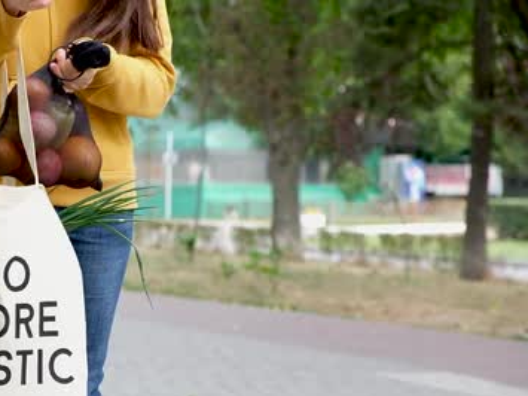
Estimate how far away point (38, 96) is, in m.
3.38
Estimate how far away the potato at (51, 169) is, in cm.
340.4
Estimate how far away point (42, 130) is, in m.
3.37
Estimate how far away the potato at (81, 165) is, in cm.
343.8
